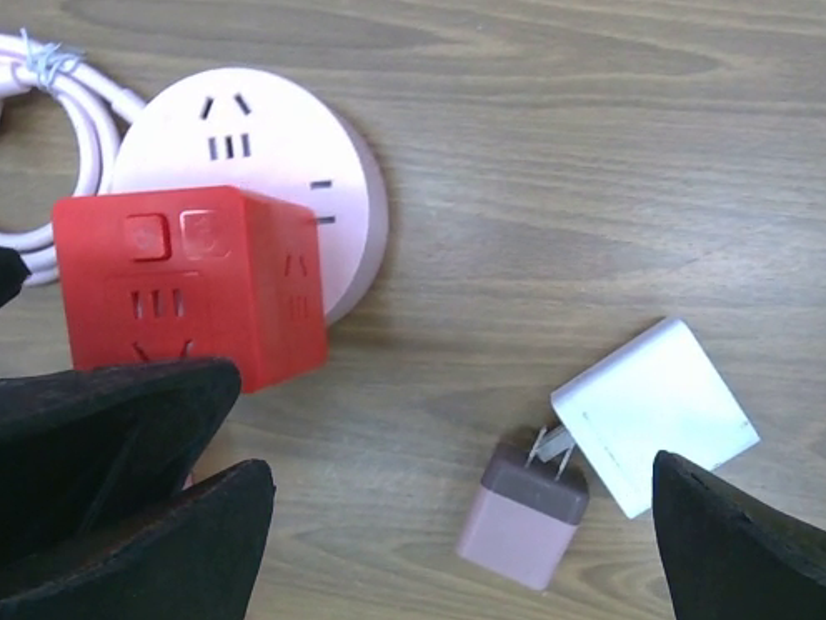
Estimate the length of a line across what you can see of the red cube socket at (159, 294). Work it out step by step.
Actual size ≈ 7.7 cm
Edges: (66, 302), (320, 281)
Size in pixels = sqrt((320 - 66)^2 + (302 - 281)^2) = 255 px
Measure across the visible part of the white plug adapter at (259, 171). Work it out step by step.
Actual size ≈ 9.9 cm
Edges: (148, 103), (385, 247)
Size in pixels = sqrt((385 - 148)^2 + (247 - 103)^2) = 277 px
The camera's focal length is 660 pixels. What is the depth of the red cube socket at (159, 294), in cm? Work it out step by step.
Depth = focal length * actual size / size in pixels = 660 * 7.7 / 255 = 19.9 cm
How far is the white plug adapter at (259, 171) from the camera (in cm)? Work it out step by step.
Depth = focal length * actual size / size in pixels = 660 * 9.9 / 277 = 23.6 cm
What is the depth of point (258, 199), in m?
0.190
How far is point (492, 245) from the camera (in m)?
0.263
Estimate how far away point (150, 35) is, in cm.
26.2
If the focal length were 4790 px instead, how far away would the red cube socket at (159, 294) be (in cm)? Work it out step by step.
Depth = focal length * actual size / size in pixels = 4790 * 7.7 / 255 = 144.6 cm
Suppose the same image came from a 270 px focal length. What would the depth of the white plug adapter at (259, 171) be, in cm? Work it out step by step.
Depth = focal length * actual size / size in pixels = 270 * 9.9 / 277 = 9.6 cm
